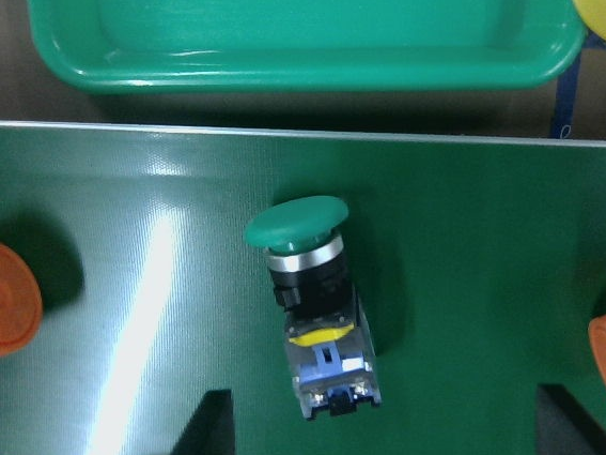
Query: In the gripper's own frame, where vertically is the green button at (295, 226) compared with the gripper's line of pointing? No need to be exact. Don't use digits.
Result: Two inches up.
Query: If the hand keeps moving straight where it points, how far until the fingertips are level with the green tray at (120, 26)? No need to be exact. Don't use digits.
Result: Four inches.
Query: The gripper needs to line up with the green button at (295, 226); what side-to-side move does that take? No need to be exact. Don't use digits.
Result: One inch left.
